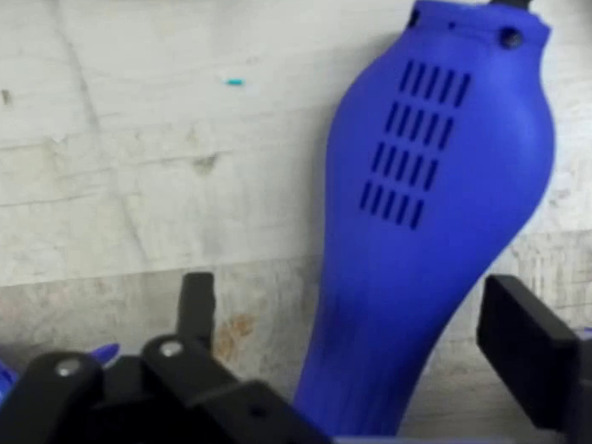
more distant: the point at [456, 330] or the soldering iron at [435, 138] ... The point at [456, 330].
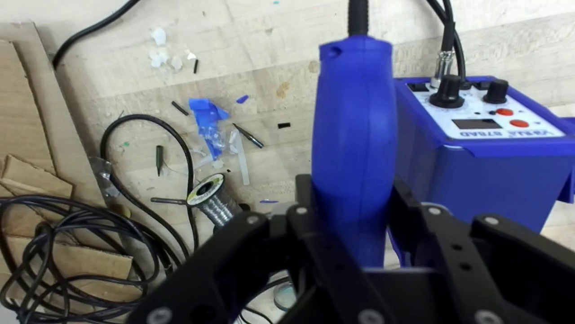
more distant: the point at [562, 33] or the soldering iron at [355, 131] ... The point at [562, 33].
